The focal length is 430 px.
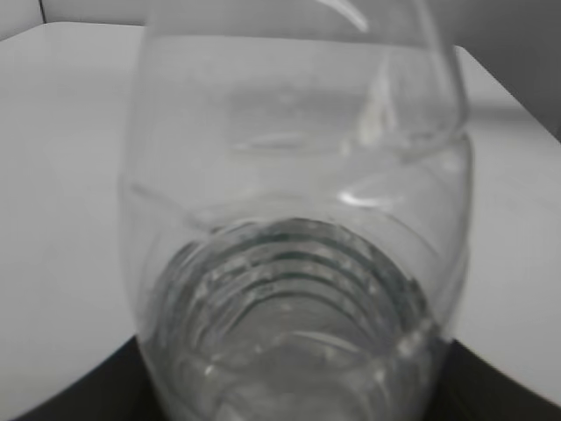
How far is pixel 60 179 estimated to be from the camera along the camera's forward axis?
27.1cm

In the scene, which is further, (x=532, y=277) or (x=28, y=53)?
(x=28, y=53)

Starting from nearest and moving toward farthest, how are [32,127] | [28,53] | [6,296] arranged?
[6,296] < [32,127] < [28,53]

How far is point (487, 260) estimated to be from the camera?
0.223 meters

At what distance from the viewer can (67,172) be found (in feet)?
0.916

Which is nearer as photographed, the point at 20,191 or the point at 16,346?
the point at 16,346

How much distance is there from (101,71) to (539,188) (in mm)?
408

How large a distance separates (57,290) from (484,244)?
8.35 inches

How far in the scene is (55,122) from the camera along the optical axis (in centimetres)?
34.2

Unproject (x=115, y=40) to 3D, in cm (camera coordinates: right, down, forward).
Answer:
(-20.7, -19.4, 54.3)

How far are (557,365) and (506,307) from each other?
0.103 feet

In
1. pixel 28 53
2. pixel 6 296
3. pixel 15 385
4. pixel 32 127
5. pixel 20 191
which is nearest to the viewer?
pixel 15 385

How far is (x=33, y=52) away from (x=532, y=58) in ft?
2.055

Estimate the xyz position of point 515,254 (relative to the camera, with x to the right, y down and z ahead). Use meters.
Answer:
(0.123, 0.030, 0.227)

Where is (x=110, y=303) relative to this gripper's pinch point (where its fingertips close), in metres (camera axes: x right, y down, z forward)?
(-0.076, 0.010, 0.066)

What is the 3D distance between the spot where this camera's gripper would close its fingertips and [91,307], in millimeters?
104

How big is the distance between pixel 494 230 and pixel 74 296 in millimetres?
218

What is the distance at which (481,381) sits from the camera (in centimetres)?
7.6

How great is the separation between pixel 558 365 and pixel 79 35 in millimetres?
601

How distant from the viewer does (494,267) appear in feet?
0.717

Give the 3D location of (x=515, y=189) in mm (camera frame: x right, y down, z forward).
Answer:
(151, -5, 280)

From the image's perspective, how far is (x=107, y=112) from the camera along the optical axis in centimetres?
36.1

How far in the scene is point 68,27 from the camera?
592 mm

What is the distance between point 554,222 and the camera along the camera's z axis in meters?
0.250

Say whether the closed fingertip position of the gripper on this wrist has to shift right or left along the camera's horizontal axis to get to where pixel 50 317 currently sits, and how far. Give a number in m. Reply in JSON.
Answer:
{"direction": "left", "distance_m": 0.096}

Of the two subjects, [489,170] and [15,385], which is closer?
[15,385]

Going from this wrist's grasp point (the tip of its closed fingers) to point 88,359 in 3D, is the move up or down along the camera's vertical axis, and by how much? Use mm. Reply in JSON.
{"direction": "down", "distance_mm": 25}
